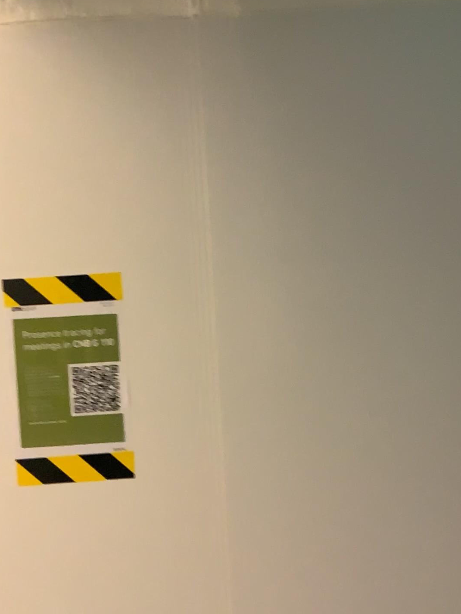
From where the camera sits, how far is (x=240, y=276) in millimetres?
1223

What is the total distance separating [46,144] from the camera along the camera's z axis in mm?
1225

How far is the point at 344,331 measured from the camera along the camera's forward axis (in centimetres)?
121

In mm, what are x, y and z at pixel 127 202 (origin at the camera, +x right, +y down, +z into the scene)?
(-181, -185, 1226)

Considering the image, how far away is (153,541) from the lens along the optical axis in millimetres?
1237

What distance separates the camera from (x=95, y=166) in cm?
122

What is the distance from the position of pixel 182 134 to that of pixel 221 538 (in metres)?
0.72

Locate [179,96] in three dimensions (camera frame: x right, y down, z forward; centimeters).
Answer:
(-9, -37, 121)

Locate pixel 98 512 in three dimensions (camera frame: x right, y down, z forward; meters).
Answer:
(-0.24, 0.37, 1.24)

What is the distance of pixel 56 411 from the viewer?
1.24 metres

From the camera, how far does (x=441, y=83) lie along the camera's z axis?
119 centimetres

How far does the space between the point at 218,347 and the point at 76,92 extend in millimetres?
513

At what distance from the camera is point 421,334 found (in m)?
1.20

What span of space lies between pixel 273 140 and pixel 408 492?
0.67 metres

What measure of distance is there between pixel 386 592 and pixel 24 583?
0.65 meters

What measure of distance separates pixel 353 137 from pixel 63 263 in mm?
559

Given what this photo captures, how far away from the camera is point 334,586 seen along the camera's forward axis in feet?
4.00

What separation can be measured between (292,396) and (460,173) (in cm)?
49
